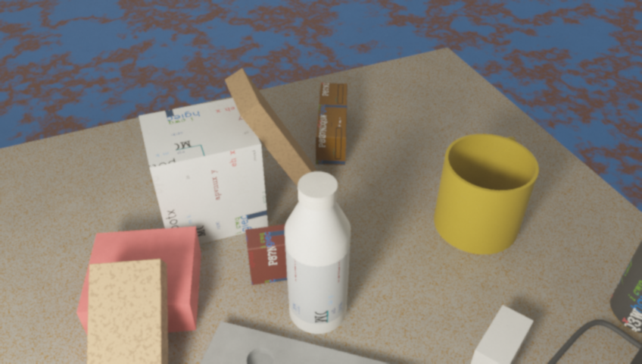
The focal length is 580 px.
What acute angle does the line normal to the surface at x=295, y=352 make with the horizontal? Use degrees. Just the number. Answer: 90
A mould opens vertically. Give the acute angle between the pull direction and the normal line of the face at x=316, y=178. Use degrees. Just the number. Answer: 0
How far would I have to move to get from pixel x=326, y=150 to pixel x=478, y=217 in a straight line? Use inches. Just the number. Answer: 8.0
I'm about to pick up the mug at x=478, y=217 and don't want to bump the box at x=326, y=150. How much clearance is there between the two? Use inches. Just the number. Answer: 4.8
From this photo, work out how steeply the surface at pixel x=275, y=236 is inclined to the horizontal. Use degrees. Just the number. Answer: 0
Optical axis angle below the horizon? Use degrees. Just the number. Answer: 42
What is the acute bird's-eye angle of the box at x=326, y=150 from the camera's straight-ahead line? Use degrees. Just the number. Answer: 3
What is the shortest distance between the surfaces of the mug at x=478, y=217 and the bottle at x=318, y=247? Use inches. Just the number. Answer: 5.2
